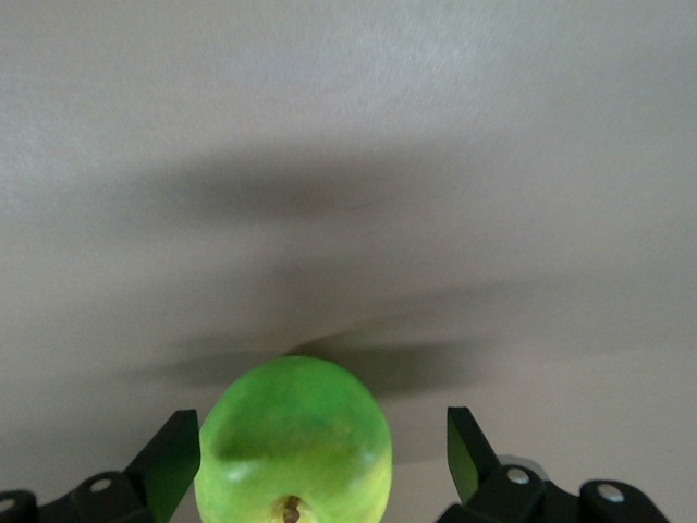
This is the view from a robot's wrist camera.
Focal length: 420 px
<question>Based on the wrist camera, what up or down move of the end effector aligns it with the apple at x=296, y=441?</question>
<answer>0.6 cm down</answer>
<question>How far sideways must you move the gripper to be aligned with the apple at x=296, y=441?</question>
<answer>1.0 cm to the left</answer>
